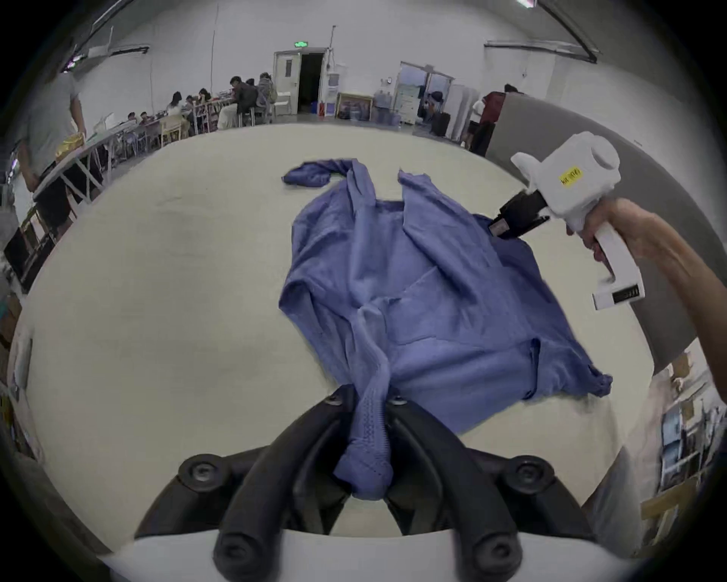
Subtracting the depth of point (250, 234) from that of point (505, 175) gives 602 mm.
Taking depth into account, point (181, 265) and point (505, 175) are 1295 mm apart.
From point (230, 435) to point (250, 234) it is 235 mm.
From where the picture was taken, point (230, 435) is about 118 mm away.
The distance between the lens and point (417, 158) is 625 mm.
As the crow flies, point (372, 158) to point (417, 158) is 189 mm.
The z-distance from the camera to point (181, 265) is 207 mm.
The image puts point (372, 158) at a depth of 539 mm.
